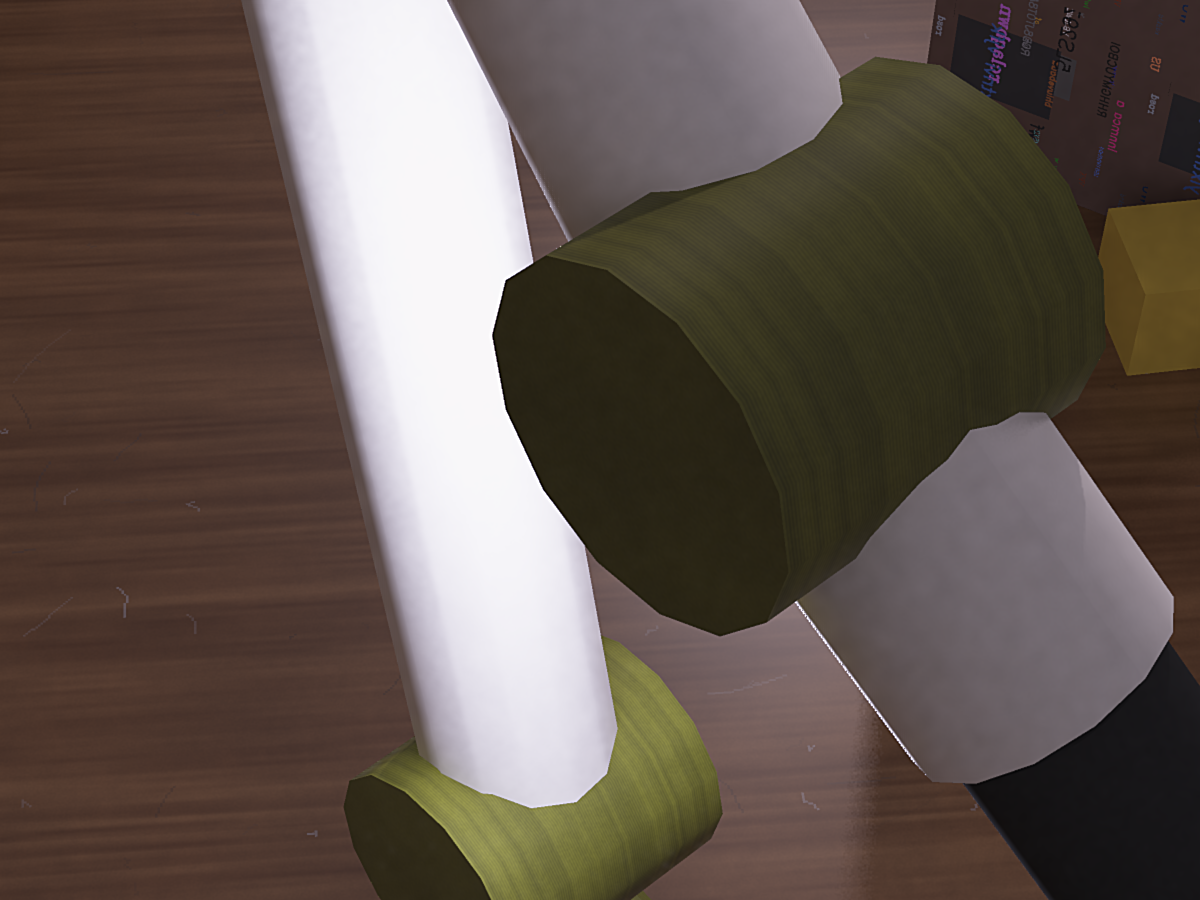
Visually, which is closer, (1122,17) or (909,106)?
(909,106)

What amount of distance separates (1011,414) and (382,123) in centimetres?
19.1

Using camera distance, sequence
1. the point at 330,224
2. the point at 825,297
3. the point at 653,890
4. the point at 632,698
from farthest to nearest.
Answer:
the point at 653,890 → the point at 632,698 → the point at 330,224 → the point at 825,297

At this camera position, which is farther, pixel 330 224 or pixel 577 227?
pixel 330 224

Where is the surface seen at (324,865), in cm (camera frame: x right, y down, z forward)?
(-8.0, 12.0, 85.6)

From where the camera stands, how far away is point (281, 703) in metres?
0.90

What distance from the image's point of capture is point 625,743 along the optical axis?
0.72m

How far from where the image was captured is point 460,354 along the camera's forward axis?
0.63m

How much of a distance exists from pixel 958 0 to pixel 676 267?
0.63 metres

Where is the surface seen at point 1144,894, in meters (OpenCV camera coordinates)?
(0.086, 0.070, 0.467)

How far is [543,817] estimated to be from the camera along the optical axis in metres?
0.71

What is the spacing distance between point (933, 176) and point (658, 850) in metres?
0.32

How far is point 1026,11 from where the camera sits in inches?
39.92

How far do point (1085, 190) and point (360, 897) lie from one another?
1.265 ft

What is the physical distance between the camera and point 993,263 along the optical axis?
43.6cm

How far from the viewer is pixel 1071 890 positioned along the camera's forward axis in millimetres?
473

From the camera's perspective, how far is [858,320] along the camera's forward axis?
1.387ft

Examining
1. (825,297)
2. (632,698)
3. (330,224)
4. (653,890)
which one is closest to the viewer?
(825,297)

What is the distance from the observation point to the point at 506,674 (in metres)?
0.68

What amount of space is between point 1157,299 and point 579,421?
56.3 cm

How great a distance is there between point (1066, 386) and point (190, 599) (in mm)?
509

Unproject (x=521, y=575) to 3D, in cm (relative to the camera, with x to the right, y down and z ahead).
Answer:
(-1.8, 2.8, 66.7)

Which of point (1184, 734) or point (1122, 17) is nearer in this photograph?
point (1184, 734)
